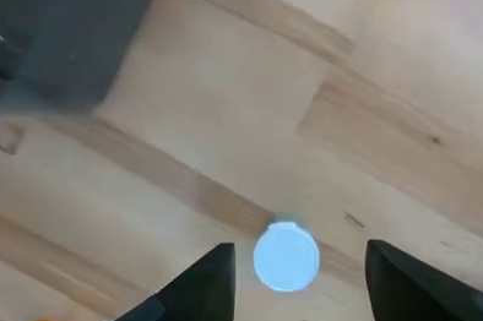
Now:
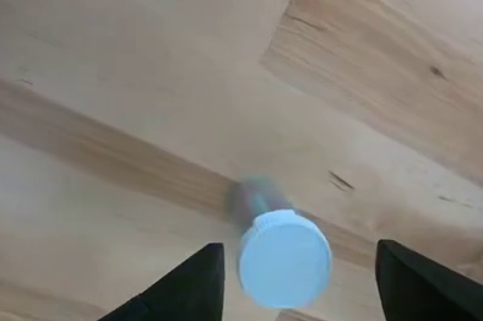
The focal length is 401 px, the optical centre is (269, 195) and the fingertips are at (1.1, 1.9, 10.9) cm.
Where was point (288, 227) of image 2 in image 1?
[290, 230]
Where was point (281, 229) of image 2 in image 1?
[282, 234]
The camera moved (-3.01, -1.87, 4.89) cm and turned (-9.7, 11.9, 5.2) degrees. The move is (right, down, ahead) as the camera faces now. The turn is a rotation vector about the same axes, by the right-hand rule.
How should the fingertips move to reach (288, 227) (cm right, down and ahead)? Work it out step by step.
Same point in image 1: (290, 230)
Lens distortion: small
Corrected for the turn = (290, 230) rotated by (9.7, -11.9, -5.2) degrees = (206, 164)
Disparity in x = 206 - 288 = -82 px
Pixels from centre = 206 - 269 = -63 px
Depth = (focal length · move right - pixels from centre · move ahead) / disparity = (401 · (-3.01) - (-63) · 4.89) / (-82) = (-1207.01 - (-308.07)) / (-82) = -898.94 / (-82) = 11.0 cm
Right of the camera = (x - centre x) · depth / focal length = (288 - 269) · 11.0 / 401 = 0.5 cm
Down from the camera = (y - centre y) · depth / focal length = (227 - 195) · 11.0 / 401 = 0.9 cm
Offset = (right, down, depth) - fingertips = (0.5, 0.9, 11.0) - (1.1, 1.9, 10.9) = (-0.6, -1.0, 0.1) cm
Between the fingers? yes
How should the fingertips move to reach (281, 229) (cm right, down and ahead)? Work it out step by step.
Same point in image 1: (282, 234)
Lens distortion: small
Corrected for the turn = (282, 234) rotated by (9.7, -11.9, -5.2) degrees = (198, 168)
Disparity in x = 198 - 281 = -83 px
Pixels from centre = 198 - 269 = -71 px
Depth = (focal length · move right - pixels from centre · move ahead) / disparity = (401 · (-3.01) - (-71) · 4.89) / (-83) = (-1207.01 - (-347.19)) / (-83) = -859.82 / (-83) = 10.4 cm
Right of the camera = (x - centre x) · depth / focal length = (281 - 269) · 10.4 / 401 = 0.3 cm
Down from the camera = (y - centre y) · depth / focal length = (229 - 195) · 10.4 / 401 = 0.9 cm
Offset = (right, down, depth) - fingertips = (0.3, 0.9, 10.4) - (1.1, 1.9, 10.9) = (-0.8, -1.0, -0.5) cm
Between the fingers? maybe
